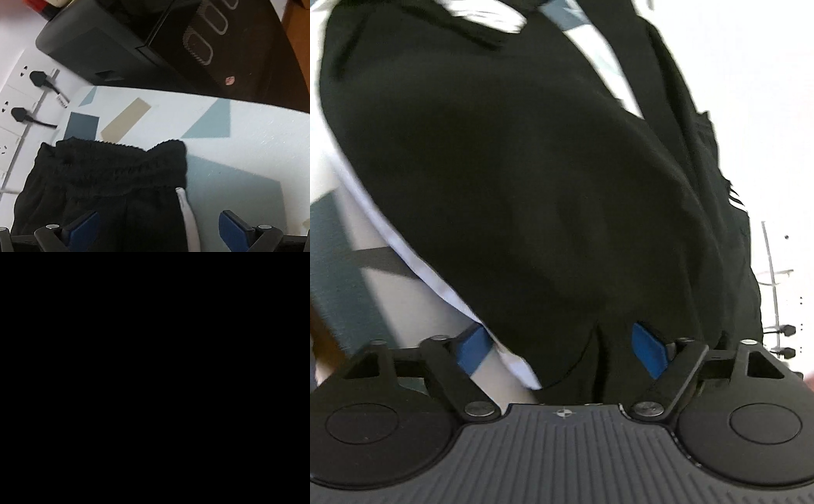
The depth of the black AUX appliance at x=170, y=11 is 271 mm.
Ranking pixel x=38, y=38 and pixel x=148, y=192 by depth, the farther comes out as pixel x=38, y=38.
The photo places pixel x=23, y=240 at a depth of 76 mm.
